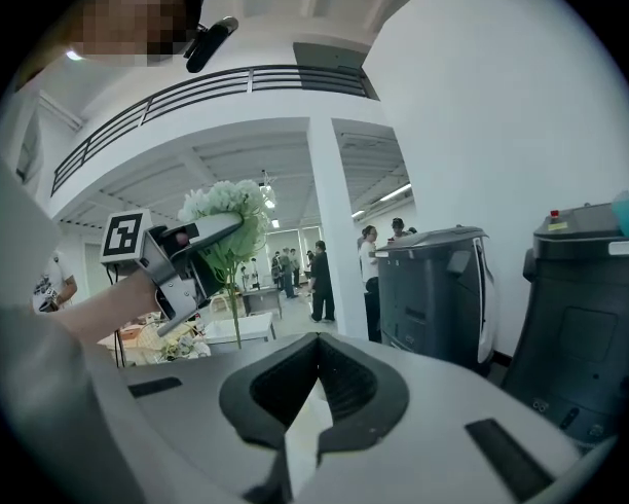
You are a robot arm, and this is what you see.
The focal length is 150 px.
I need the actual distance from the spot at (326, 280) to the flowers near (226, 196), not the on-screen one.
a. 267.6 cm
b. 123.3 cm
a.
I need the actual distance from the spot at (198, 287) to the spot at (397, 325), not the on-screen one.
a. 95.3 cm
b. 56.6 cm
a.
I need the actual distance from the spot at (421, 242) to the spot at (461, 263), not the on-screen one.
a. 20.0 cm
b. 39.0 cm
a.
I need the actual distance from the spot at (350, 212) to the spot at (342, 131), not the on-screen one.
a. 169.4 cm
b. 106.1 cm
b.
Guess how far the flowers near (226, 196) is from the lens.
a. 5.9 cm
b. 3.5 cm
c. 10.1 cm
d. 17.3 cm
d.
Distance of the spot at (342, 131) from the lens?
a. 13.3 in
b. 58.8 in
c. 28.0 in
b.
